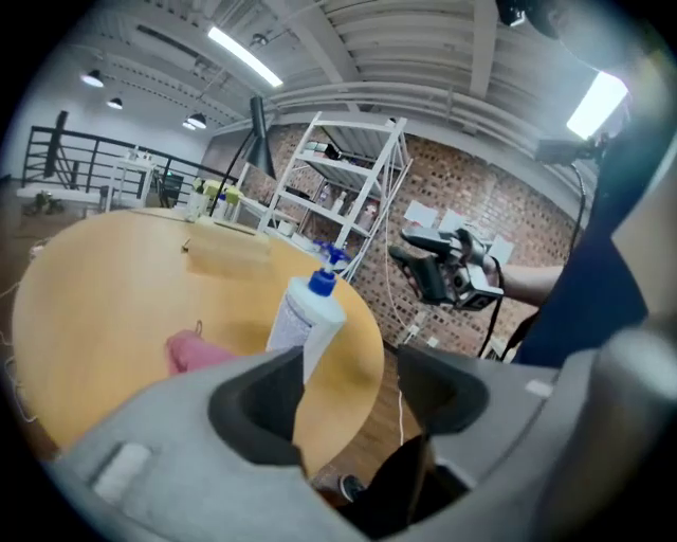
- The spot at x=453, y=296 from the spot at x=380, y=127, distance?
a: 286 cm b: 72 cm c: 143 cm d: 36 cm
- c
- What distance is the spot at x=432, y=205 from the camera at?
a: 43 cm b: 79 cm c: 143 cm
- c
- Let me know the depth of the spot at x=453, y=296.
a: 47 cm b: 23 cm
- b
